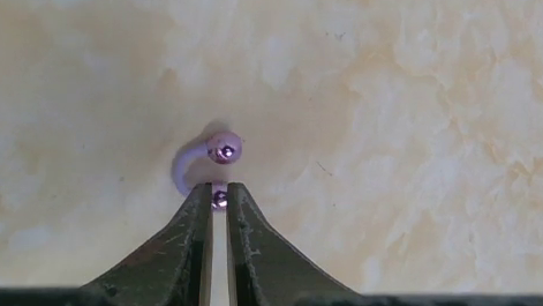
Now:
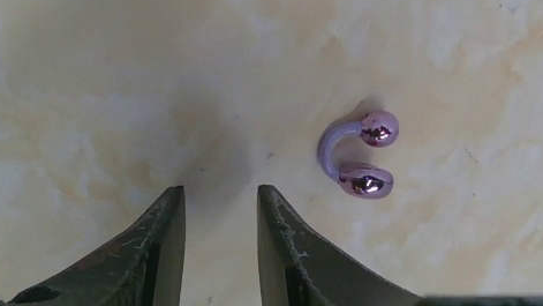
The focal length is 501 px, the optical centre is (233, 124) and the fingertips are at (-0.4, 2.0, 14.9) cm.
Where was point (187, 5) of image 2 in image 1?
[21, 47]
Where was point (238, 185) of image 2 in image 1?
[92, 208]
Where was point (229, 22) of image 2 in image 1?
[65, 61]
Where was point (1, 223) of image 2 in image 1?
out of view
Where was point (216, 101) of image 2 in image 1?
[61, 132]
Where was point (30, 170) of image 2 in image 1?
out of view
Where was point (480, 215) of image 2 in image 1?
[344, 223]
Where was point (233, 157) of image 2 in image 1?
[84, 183]
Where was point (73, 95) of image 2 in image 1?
out of view
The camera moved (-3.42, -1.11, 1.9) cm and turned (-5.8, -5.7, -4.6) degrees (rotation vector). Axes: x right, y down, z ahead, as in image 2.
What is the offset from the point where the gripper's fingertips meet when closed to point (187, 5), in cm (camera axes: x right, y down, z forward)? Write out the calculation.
Same point in image 1: (21, 47)
Lens distortion: small
Corrected for the turn = (21, 47) rotated by (5.8, 5.7, 4.6) degrees = (82, -17)
Disparity in x = 82 − 187 = -105 px
Pixels from centre = 82 − 233 = -151 px
Depth = (focal length × move right − pixels from centre × move ahead) ÷ disparity = (501 × (-3.42) − (-151) × 1.9) ÷ (-105) = (-1713.42 − (-286.9)) ÷ (-105) = -1426.52 ÷ (-105) = 13.6 cm
Right of the camera = (x − centre x) × depth ÷ focal length = (187 − 233) × 13.6 ÷ 501 = -1.2 cm
Down from the camera = (y − centre y) × depth ÷ focal length = (5 − 124) × 13.6 ÷ 501 = -3.2 cm
From the fingertips = (right, down, depth) − fingertips = (-1.2, -3.2, 13.6) − (-0.4, 2.0, 14.9) = (-0.8, -5.2, -1.3) cm
Would the fingertips close on that exact spot? no
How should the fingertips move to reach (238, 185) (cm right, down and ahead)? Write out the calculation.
Same point in image 1: (92, 208)
Lens distortion: small
Corrected for the turn = (92, 208) rotated by (5.8, 5.7, 4.6) degrees = (142, 146)
Disparity in x = 142 − 238 = -96 px
Pixels from centre = 142 − 233 = -91 px
Depth = (focal length × move right − pixels from centre × move ahead) ÷ disparity = (501 × (-3.42) − (-91) × 1.9) ÷ (-96) = (-1713.42 − (-172.9)) ÷ (-96) = -1540.52 ÷ (-96) = 16.0 cm
Right of the camera = (x − centre x) × depth ÷ focal length = (238 − 233) × 16.0 ÷ 501 = 0.2 cm
Down from the camera = (y − centre y) × depth ÷ focal length = (185 − 124) × 16.0 ÷ 501 = 1.9 cm
From the fingertips = (right, down, depth) − fingertips = (0.2, 1.9, 16.0) − (-0.4, 2.0, 14.9) = (0.6, -0.1, 1.1) cm
Would the fingertips close on that exact spot? maybe
